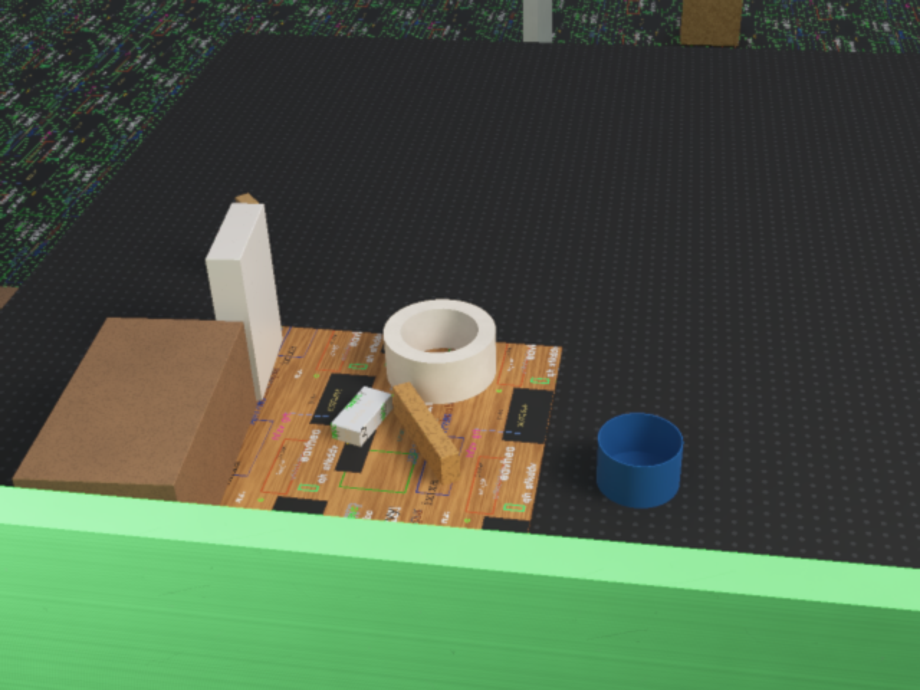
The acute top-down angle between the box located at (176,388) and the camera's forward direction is 7 deg.
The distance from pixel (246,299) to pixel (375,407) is 15.5 cm.
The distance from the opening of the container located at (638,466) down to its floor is 4.3 cm.
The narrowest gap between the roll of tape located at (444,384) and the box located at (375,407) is 2.1 cm.
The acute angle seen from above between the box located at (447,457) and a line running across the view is 66 deg.
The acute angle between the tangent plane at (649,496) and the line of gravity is 0 deg.
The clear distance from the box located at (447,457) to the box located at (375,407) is 0.4 cm.
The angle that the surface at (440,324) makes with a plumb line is 0 deg.
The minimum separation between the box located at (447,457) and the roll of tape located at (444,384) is 1.2 cm.
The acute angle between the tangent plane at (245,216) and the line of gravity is 90 deg.
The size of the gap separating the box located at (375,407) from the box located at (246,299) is 9.2 cm.
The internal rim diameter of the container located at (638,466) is 7.0 cm.
